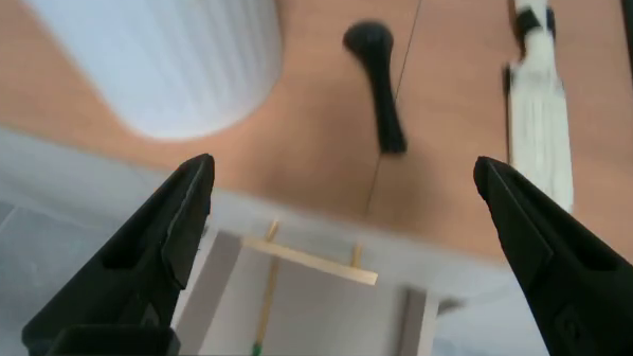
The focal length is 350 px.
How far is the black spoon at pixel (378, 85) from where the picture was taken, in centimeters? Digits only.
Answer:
31.1
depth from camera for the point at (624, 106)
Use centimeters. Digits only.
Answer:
32.0
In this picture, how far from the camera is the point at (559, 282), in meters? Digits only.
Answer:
0.082
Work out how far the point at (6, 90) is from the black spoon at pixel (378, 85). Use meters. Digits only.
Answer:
0.362
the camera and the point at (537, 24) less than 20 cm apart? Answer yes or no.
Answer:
No
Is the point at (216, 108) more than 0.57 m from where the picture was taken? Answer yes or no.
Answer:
No
